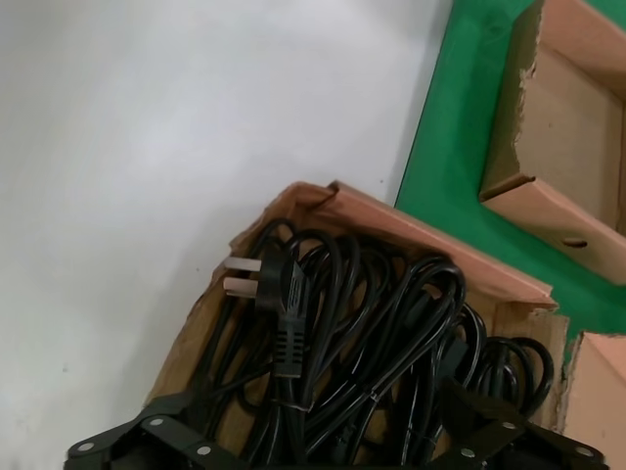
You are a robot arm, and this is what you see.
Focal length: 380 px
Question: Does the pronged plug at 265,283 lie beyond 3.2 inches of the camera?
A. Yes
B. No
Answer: A. Yes

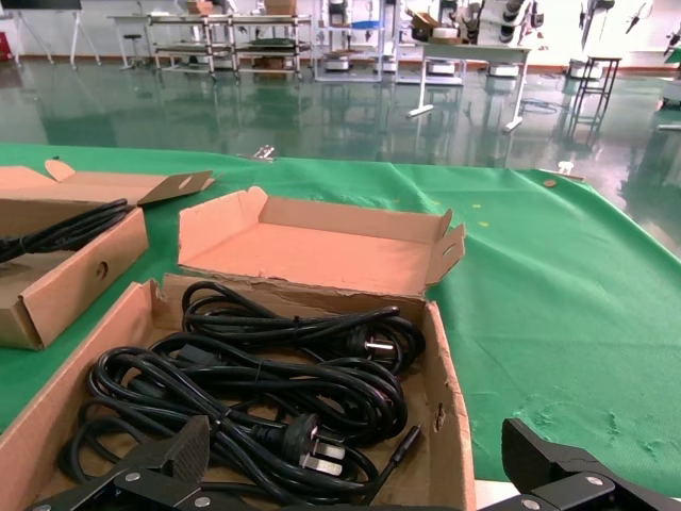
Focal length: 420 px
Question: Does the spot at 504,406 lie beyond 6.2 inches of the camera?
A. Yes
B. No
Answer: A. Yes

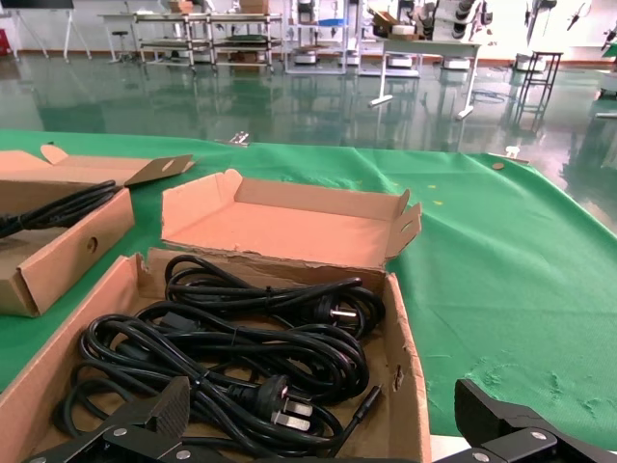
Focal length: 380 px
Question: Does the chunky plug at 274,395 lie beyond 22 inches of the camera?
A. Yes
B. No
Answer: B. No

